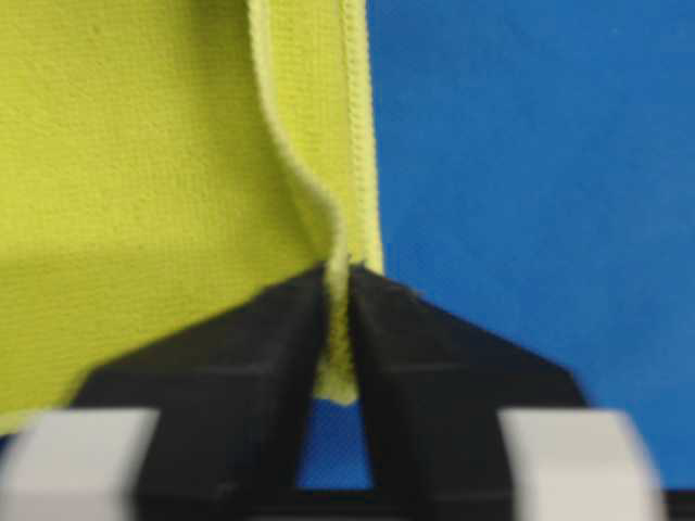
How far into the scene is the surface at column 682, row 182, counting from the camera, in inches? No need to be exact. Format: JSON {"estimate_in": 8}
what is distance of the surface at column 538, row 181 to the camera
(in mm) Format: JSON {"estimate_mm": 189}
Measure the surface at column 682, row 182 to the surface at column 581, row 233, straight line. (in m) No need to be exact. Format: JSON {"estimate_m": 0.03}
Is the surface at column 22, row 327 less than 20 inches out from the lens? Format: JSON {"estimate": true}
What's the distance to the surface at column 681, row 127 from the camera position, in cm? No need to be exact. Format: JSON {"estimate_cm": 19}
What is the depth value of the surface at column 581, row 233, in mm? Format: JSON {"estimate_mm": 191}
